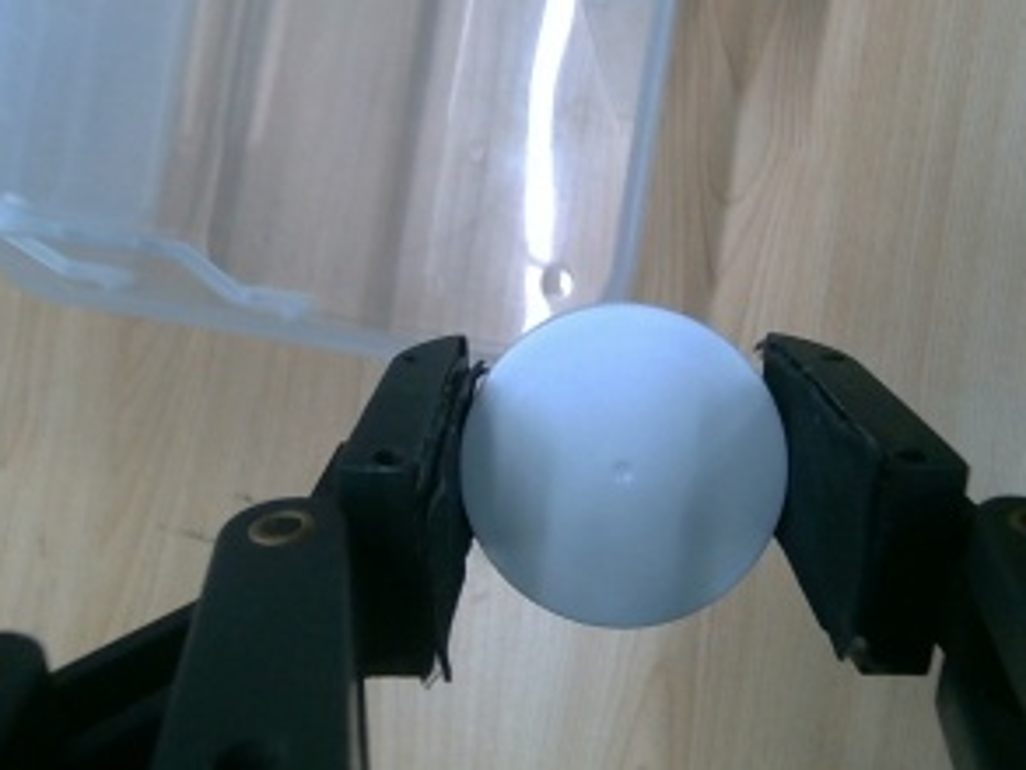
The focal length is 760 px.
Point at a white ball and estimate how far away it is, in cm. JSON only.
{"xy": [625, 442], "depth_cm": 8.8}
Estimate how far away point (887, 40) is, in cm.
26.6
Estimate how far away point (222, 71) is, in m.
0.312
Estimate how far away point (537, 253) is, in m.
0.288
